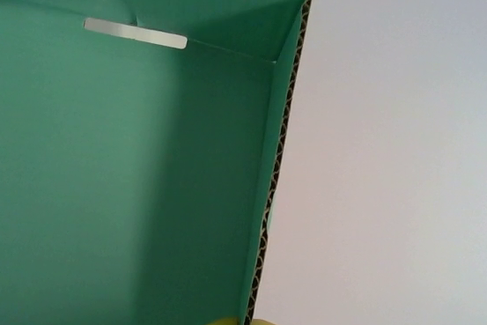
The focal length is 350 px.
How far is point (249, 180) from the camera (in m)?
0.123
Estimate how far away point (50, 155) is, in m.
0.113
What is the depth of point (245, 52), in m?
0.127
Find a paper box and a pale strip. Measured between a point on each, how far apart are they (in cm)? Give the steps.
Paper box: at (87, 211), depth: about 11.4 cm
Pale strip: at (135, 33), depth: about 12.1 cm
Gap across the image: about 6.4 cm
Depth gap = 12.1 - 11.4 = 0.7 cm
Total distance = sqrt(gap across the image^2 + depth gap^2) = sqrt(6.4^2 + 0.7^2) = 6.4 cm
